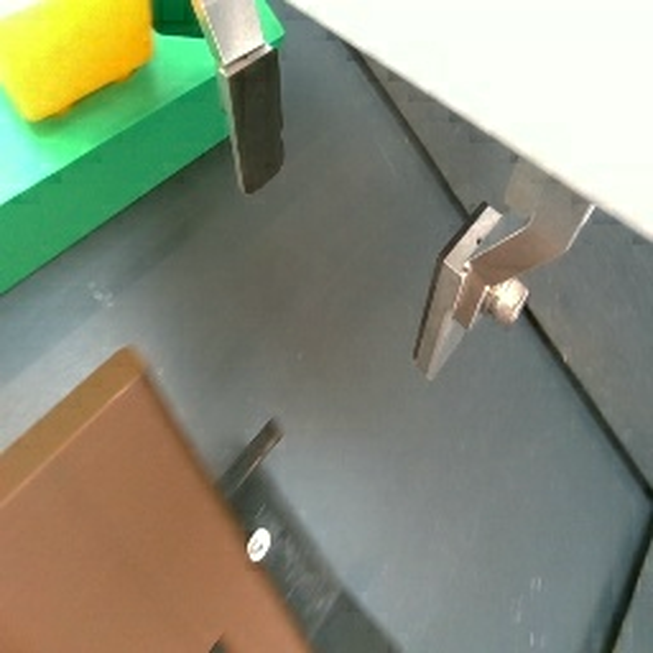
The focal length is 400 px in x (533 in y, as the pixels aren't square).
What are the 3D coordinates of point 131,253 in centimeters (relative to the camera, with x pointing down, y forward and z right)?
(-3.1, 22.8, -10.8)

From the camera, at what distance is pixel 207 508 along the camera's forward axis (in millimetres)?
125

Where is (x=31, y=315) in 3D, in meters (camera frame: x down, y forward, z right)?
(-0.004, 0.205, -0.150)

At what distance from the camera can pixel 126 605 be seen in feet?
0.371

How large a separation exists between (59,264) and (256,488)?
141mm

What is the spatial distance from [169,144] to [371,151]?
14.6 centimetres

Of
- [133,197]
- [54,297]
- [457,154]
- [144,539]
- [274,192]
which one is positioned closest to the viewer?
[144,539]

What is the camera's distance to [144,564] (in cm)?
11.4

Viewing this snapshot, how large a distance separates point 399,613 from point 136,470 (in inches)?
6.93

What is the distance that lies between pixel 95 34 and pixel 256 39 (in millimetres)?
76

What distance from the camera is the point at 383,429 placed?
24.8 cm

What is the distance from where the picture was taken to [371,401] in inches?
9.84

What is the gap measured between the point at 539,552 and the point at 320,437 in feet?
0.524

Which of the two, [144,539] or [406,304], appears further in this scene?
[406,304]

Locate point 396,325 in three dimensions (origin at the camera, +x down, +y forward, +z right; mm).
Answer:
(-1, 269, 52)

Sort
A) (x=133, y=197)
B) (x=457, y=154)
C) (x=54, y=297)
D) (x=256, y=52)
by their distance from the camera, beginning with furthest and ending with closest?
(x=457, y=154)
(x=133, y=197)
(x=54, y=297)
(x=256, y=52)

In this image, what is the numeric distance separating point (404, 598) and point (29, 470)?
0.199 meters

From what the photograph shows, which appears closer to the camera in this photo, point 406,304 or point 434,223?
point 406,304

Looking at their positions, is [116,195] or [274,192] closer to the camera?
[116,195]

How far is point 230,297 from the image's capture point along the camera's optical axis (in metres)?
0.239

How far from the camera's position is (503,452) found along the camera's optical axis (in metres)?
0.270

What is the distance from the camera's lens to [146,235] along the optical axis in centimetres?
23.3

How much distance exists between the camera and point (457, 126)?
11.59 inches
